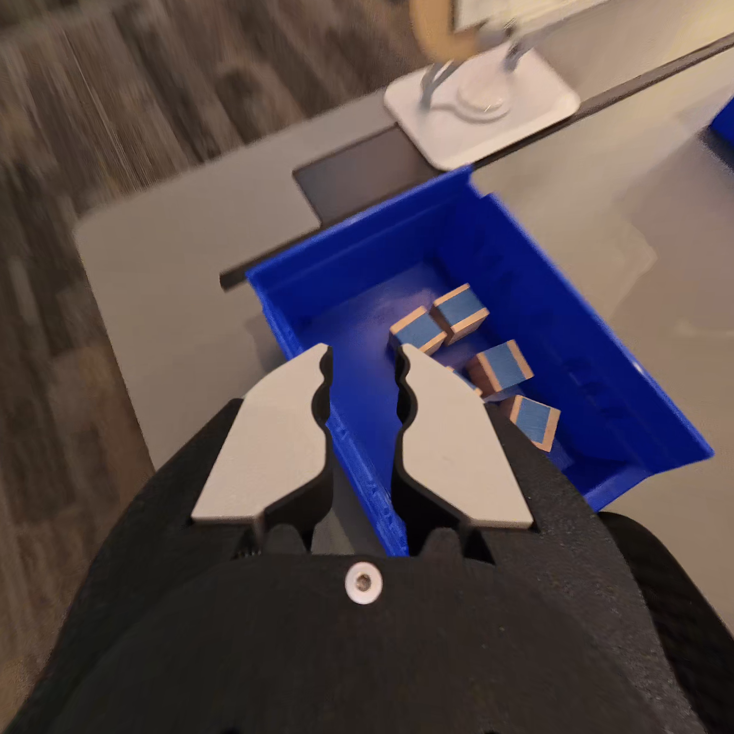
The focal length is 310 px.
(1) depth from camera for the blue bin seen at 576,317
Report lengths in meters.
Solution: 0.238 metres
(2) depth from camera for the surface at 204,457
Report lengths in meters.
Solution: 0.075 metres
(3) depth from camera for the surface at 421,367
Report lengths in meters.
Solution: 0.111 metres
